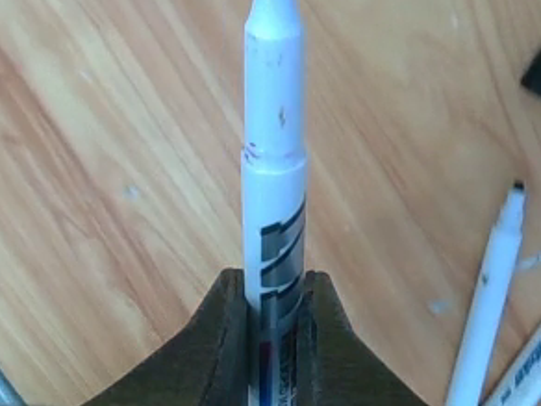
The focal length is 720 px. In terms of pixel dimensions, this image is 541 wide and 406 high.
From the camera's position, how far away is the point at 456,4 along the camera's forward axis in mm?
192

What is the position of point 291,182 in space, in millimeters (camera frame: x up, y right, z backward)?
(3, 3, -106)

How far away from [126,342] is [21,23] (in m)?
0.107

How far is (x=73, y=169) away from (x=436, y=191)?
0.363 ft

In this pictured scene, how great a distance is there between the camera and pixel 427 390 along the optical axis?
23.6 cm

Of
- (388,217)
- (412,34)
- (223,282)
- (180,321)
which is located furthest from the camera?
(180,321)

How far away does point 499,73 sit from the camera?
19.7 centimetres

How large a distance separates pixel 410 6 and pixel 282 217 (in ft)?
0.356

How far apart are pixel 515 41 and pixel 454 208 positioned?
51 millimetres

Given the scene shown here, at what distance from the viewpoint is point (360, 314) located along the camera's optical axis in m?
0.229

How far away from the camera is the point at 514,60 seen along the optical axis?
195 millimetres

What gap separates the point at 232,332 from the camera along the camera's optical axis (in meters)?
0.108

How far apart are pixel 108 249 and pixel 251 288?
125 mm

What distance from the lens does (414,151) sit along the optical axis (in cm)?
20.8

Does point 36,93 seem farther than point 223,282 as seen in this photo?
Yes

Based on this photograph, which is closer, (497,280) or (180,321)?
(497,280)

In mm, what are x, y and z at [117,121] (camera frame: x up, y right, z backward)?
(24, -45, -217)

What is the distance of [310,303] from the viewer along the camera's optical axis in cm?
12.3

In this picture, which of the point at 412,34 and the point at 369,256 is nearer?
the point at 412,34

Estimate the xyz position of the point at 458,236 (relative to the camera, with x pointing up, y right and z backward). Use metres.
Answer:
(-0.010, 0.057, -0.216)

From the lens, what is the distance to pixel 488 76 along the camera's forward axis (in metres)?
0.198

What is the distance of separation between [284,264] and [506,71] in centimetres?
11.4

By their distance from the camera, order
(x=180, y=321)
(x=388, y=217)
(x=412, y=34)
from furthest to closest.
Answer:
(x=180, y=321) > (x=388, y=217) > (x=412, y=34)
